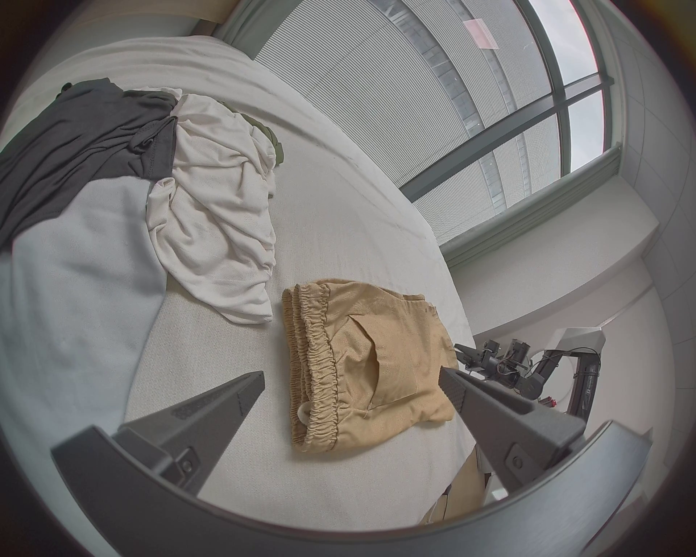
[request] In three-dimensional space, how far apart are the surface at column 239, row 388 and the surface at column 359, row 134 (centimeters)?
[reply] Straight line: 133.8 centimeters.
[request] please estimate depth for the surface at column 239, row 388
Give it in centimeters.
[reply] Roughly 6.8 centimeters from the viewpoint.
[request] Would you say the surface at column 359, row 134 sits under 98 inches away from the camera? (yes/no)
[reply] yes
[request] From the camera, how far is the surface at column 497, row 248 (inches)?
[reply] Roughly 65.1 inches from the viewpoint.
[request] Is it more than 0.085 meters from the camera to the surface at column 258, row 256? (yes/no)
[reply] yes
